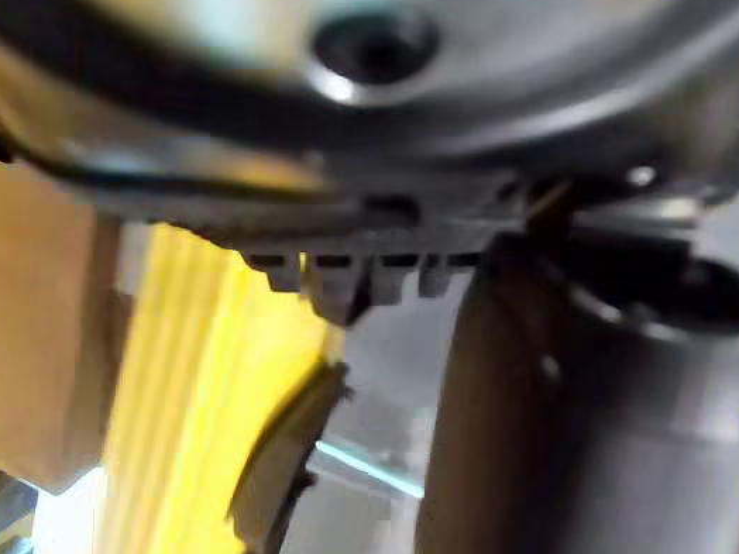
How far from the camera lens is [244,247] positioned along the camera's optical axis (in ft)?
0.27

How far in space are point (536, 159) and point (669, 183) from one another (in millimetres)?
17

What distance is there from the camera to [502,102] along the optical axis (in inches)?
1.82

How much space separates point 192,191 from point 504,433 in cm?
5.2

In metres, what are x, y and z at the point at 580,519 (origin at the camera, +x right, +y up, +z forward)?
(0.025, -0.029, 0.048)

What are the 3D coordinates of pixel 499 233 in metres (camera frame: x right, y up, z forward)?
(0.019, 0.006, 0.063)

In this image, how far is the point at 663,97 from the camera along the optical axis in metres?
0.05

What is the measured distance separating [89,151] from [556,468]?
6.8 cm

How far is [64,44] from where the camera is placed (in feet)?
0.14

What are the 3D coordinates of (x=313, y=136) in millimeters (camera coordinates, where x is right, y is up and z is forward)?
(-6, 15, 48)

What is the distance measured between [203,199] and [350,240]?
2.6cm

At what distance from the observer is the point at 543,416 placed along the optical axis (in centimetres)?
5.0

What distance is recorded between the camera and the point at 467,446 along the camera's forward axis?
0.202ft

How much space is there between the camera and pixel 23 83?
0.150 feet

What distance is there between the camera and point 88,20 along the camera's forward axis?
1.68 inches

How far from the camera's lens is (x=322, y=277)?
0.364 feet
